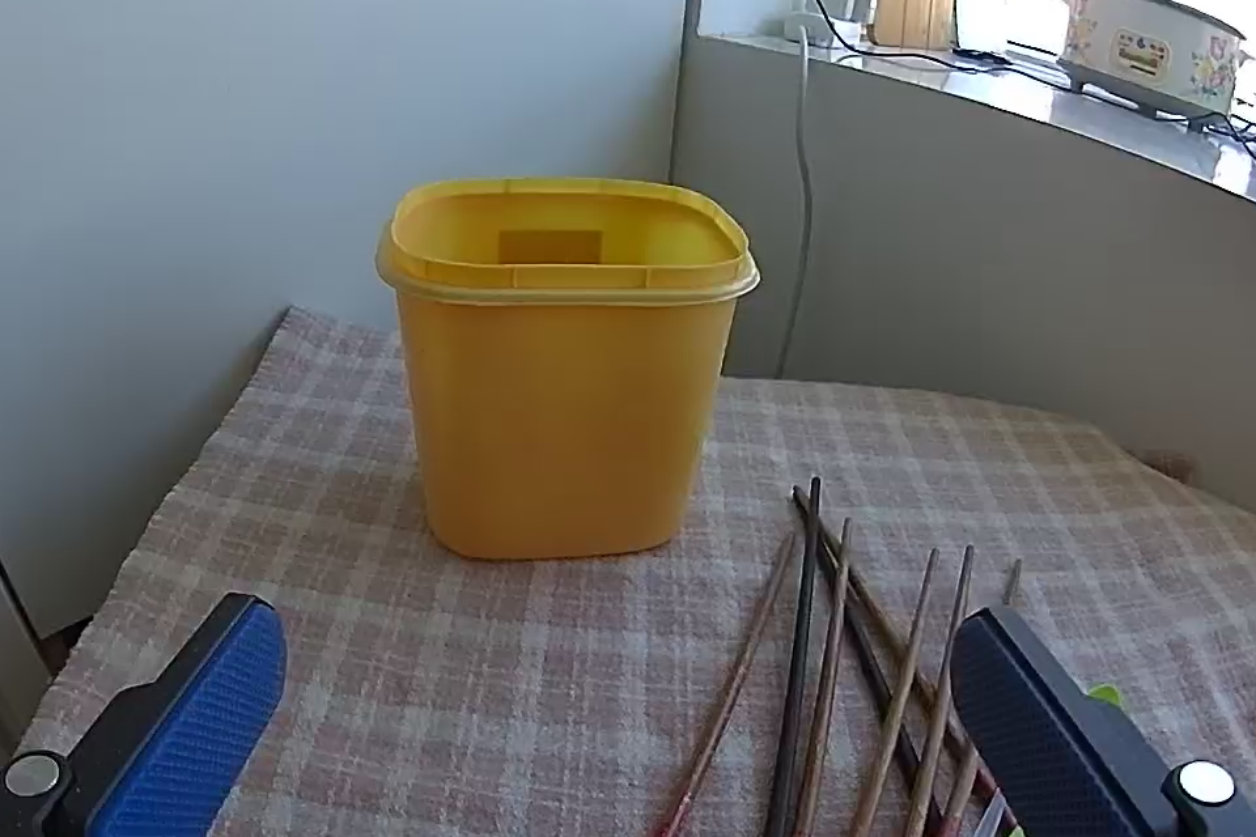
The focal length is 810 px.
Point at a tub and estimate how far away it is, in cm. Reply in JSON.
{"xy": [565, 377], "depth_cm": 29.3}
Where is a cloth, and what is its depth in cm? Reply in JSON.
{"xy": [399, 730], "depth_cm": 26.2}
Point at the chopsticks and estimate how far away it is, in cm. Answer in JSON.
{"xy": [789, 730], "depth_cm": 26.8}
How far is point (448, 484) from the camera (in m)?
0.322
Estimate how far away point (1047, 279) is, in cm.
52.3
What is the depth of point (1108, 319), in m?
0.499
